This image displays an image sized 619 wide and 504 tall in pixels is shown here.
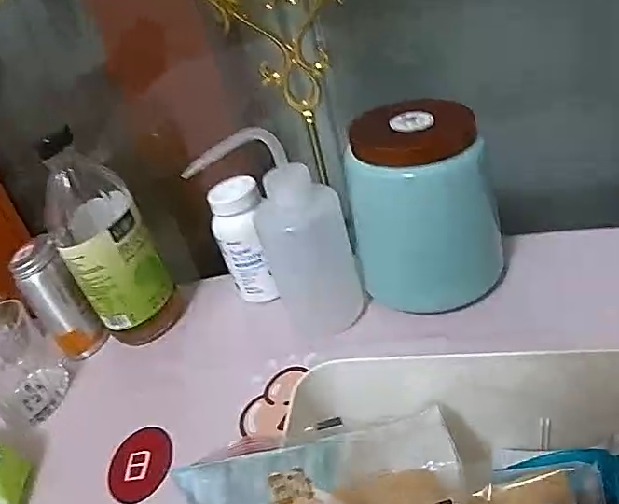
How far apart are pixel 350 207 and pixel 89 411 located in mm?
260

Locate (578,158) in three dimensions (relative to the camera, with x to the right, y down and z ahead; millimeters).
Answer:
(226, -92, 460)

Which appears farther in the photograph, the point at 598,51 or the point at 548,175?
the point at 548,175

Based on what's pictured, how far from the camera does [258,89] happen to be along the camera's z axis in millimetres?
452

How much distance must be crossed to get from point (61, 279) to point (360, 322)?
0.824 feet

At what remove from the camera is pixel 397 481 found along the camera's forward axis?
0.717 feet

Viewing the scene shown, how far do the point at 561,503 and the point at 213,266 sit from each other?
40.7cm

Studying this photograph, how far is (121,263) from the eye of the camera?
43.1cm

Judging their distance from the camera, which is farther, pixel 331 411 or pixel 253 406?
pixel 253 406

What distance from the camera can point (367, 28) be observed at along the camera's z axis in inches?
16.40

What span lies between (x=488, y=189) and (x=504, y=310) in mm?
90

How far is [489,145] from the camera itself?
465mm

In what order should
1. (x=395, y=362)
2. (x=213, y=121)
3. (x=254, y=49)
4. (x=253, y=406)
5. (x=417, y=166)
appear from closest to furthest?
(x=395, y=362), (x=417, y=166), (x=253, y=406), (x=254, y=49), (x=213, y=121)

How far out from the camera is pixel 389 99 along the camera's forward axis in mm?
450

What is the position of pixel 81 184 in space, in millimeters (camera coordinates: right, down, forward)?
(-174, -59, 416)

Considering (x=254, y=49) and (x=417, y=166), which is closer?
(x=417, y=166)

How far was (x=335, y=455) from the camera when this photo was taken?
22.3 cm

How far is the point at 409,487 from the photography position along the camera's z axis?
0.22 m

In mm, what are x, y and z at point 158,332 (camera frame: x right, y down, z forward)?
(-130, 63, 477)

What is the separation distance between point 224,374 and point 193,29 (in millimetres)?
268

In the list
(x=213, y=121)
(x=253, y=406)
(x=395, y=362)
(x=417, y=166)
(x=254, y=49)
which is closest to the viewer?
(x=395, y=362)

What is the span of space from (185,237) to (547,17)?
36.5 centimetres

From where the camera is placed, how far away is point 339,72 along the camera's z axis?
1.443 feet
